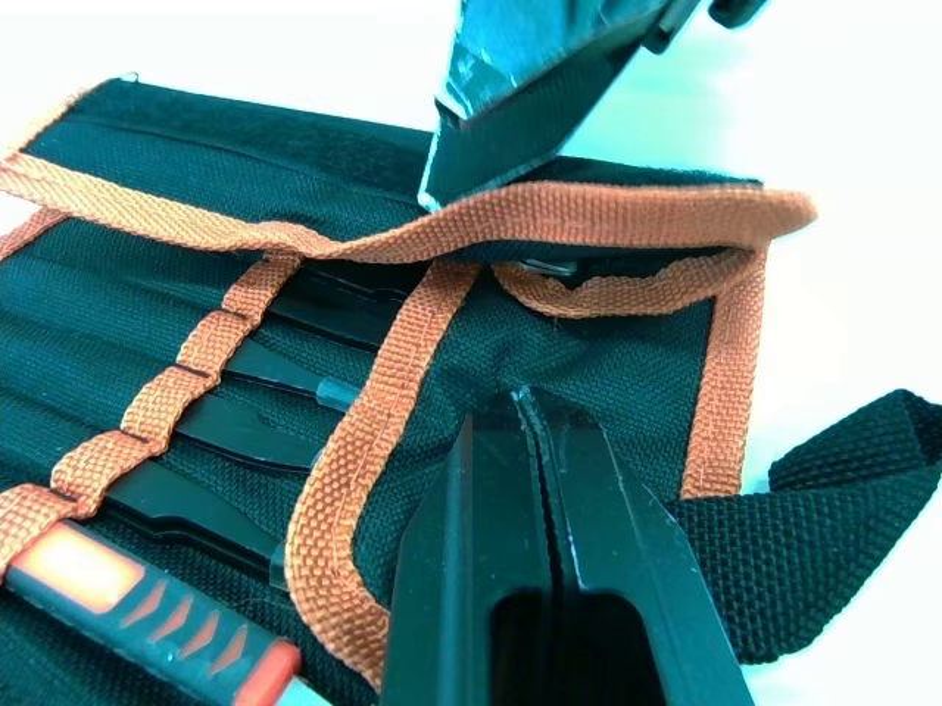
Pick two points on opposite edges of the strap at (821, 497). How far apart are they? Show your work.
Physical size ≈ 2.2 cm
Opposite edges: (797, 448), (865, 583)
Apparent size = √((865 − 797)² + (583 − 448)²) = 151 px
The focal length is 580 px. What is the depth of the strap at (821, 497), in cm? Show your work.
Depth = focal length × physical size ÷ apparent size = 580 × 2.2 ÷ 151 = 8.5 cm
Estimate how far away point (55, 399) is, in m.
0.105
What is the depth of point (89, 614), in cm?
7.2
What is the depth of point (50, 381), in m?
0.107
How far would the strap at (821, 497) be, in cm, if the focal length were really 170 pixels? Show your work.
Depth = focal length × physical size ÷ apparent size = 170 × 2.2 ÷ 151 = 2.5 cm
